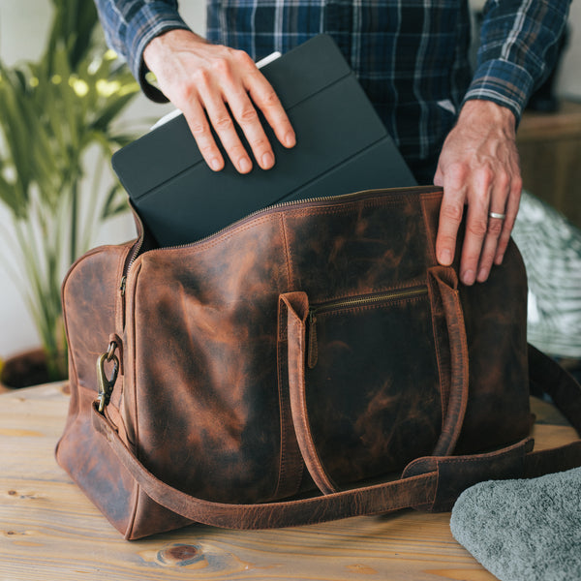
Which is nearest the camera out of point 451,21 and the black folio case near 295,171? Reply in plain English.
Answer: The nearer to the camera, of point 451,21 and the black folio case near 295,171, is the black folio case near 295,171.
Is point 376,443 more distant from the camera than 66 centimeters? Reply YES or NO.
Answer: YES
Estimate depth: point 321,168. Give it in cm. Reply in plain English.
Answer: In this image, the depth of point 321,168 is roughly 94.6 centimeters.
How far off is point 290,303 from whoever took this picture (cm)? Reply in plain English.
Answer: The distance from the camera to point 290,303 is 86.9 centimeters.
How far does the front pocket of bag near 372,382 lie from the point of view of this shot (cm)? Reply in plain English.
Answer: The distance between the lens and the front pocket of bag near 372,382 is 91.3 centimeters.
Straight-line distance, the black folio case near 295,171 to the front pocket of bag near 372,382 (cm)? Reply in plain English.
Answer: The Euclidean distance from the black folio case near 295,171 to the front pocket of bag near 372,382 measures 22.8 centimeters.
